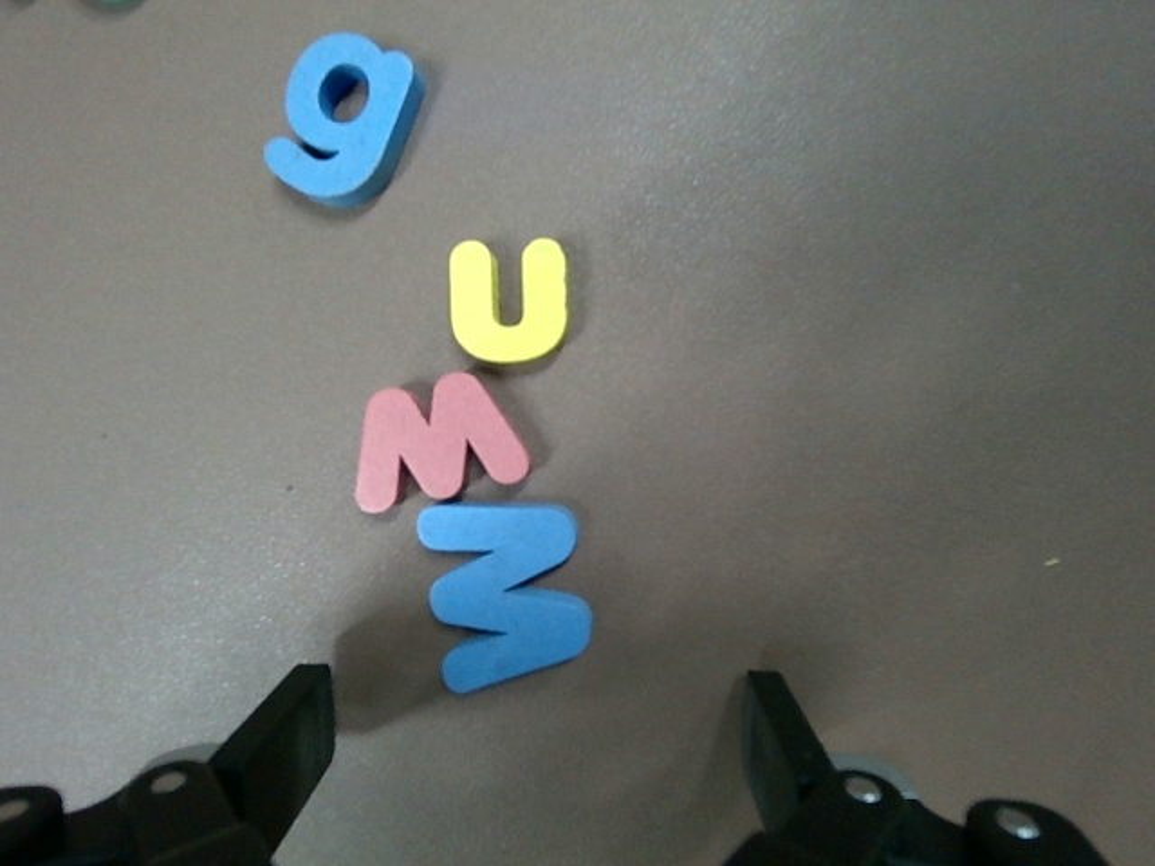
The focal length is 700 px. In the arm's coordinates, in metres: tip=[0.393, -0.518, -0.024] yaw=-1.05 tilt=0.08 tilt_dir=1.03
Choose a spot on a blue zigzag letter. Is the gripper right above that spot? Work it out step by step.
Blue zigzag letter: pixel (538, 626)
Spot straight below the gripper: (539, 704)
Offset right in the picture ≈ 0.003 m
Offset up in the picture ≈ 0.025 m
Picture right, in the arm's axes = (cos(yaw), sin(yaw)) = (cos(-1.05), sin(-1.05)) = (0.498, -0.867)
Picture up, in the arm's axes = (-sin(yaw), cos(yaw)) = (0.867, 0.498)
Move = offset right · picture right + offset up · picture up = 0.003 · (0.498, -0.867) + 0.025 · (0.867, 0.498) = (0.023, 0.010) m
New position = tip + move = (0.393, -0.518) + (0.023, 0.010) = (0.416, -0.508) m
Length of the move = √(0.023² + 0.010²) = 0.025 m
Lined up (within 0.02 m)? 0.025 ≥ 0.02, so no
